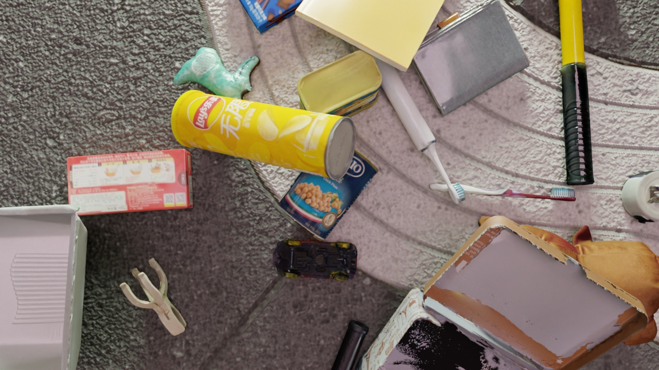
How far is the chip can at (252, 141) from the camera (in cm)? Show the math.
Opposite edges: (171, 109), (354, 150)
True size parallel to the image plane ≈ 21.6 cm
Size in the image = √((354 − 171)² + (150 − 109)²) = 188 px
Focal length ≈ 470 px
Distance from the camera = focal length × true size ÷ size in the image = 470 × 21.6 ÷ 188 = 54.0 cm
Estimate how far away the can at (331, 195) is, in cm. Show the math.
Opposite edges: (356, 149), (299, 224)
True size parallel to the image plane ≈ 11.5 cm
Size in the image = √((356 − 299)² + (224 − 149)²) = 94 px
Distance from the camera = focal length × true size ÷ size in the image = 470 × 11.5 ÷ 94 = 57.5 cm
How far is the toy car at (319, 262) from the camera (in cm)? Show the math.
Opposite edges: (272, 257), (357, 261)
True size parallel to the image plane ≈ 10.6 cm
Size in the image = √((357 − 272)² + (261 − 257)²) = 85 px
Distance from the camera = focal length × true size ÷ size in the image = 470 × 10.6 ÷ 85 = 58.6 cm
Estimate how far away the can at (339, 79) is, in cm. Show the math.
Opposite edges: (301, 107), (380, 71)
True size parallel to the image plane ≈ 10.6 cm
Size in the image = √((380 − 301)² + (107 − 71)²) = 87 px
Distance from the camera = focal length × true size ÷ size in the image = 470 × 10.6 ÷ 87 = 57.3 cm
